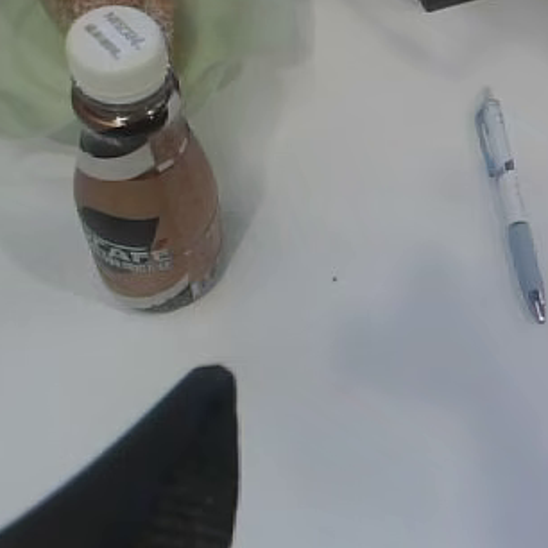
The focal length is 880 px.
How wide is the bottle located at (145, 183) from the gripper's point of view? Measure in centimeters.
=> roughly 4.8cm
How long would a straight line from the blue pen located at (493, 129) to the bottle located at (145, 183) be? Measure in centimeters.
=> approx 21.7cm
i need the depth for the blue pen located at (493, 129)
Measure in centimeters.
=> Somewhere near 49.3cm.
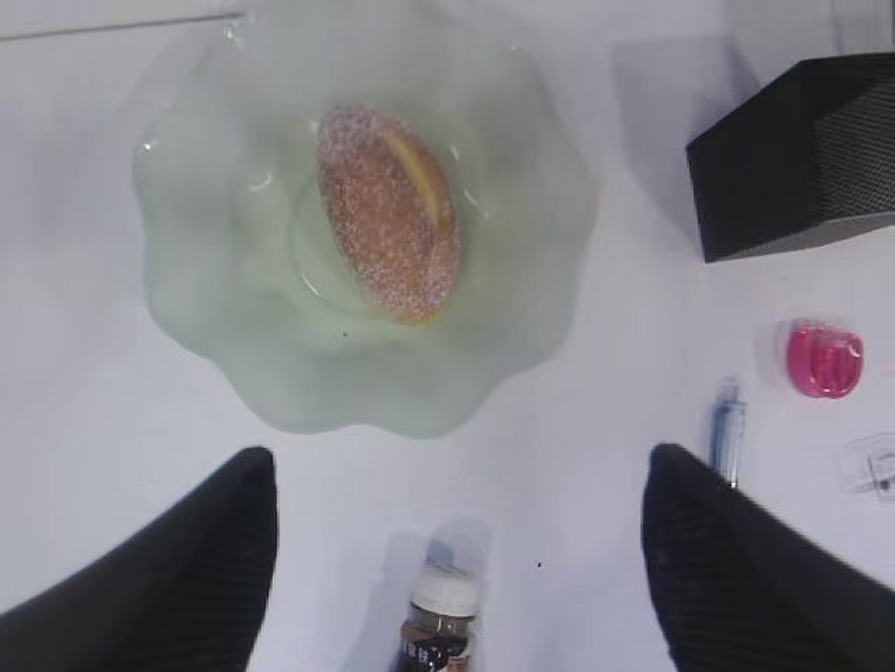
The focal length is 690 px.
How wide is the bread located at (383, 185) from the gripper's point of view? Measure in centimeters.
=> roughly 5.9cm
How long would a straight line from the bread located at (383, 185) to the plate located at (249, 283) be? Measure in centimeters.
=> approx 9.5cm
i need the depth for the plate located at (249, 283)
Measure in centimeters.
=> Somewhere near 35.9cm.
